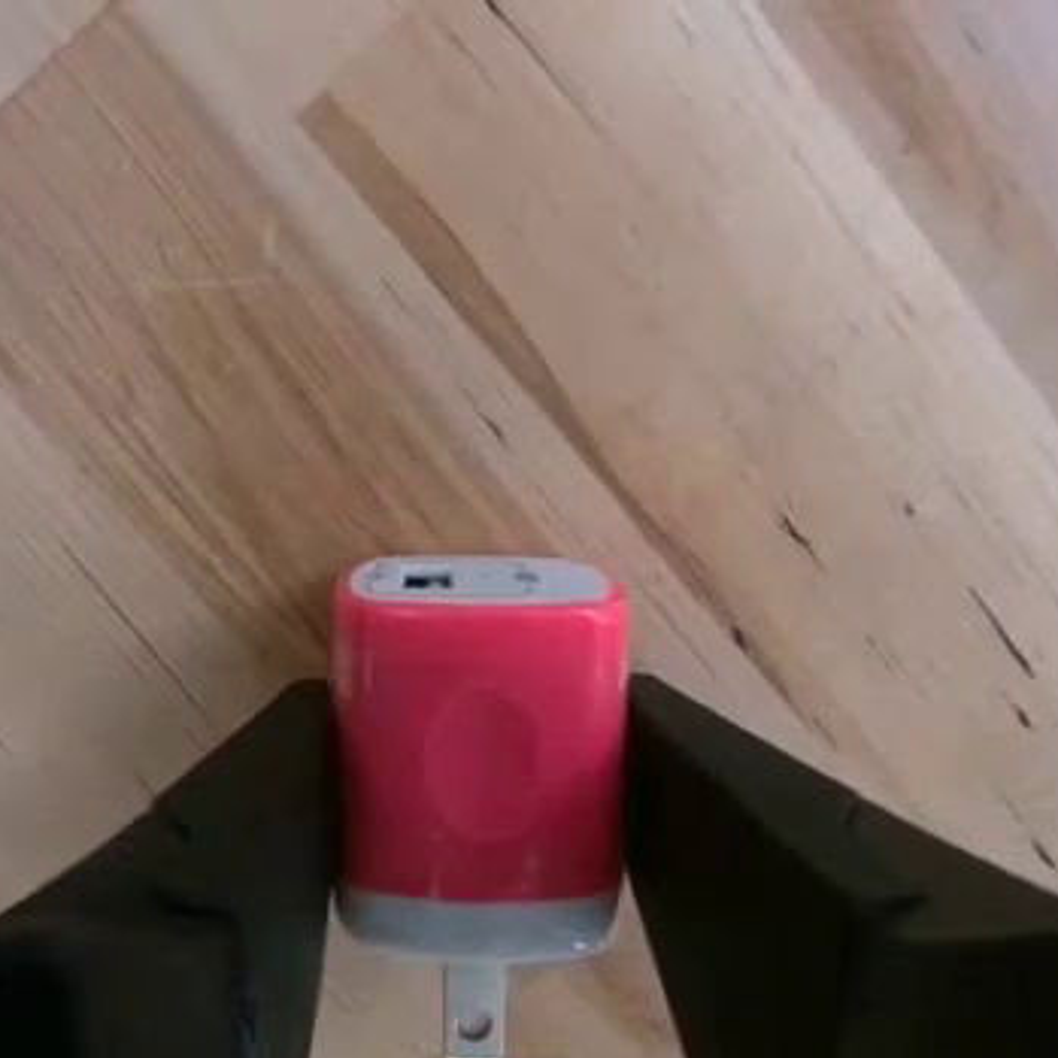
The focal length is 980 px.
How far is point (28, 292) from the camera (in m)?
0.110
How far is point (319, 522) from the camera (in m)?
0.116
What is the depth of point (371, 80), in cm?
10.8
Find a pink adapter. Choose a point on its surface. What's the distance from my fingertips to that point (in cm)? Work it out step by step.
Where the fingertips would meet: pixel (496, 717), depth ≈ 10.9 cm
Pink adapter: pixel (480, 638), depth ≈ 8.9 cm
Forward = object depth − fingertip depth = 8.9 − 10.9 = -2.0 cm
Right of the fingertips ≈ -0.3 cm
Down from the fingertips ≈ -1.1 cm
Total distance = √(forward² + right² + down²) = √((-2.0)² + (-0.3)² + (-1.1)²) = 2.3 cm
